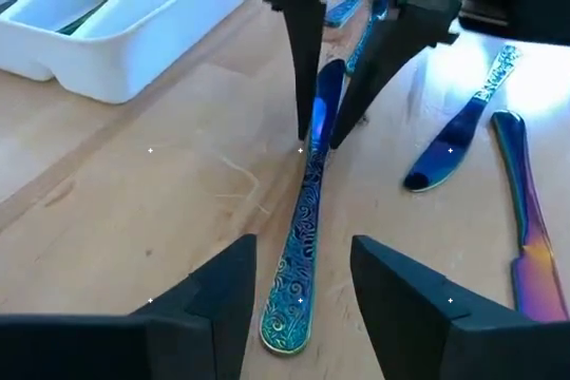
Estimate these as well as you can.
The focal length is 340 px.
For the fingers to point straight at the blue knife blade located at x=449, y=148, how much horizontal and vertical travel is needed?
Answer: Slide 103mm right and 10mm up.
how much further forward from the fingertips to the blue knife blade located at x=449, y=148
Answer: Still 110mm.
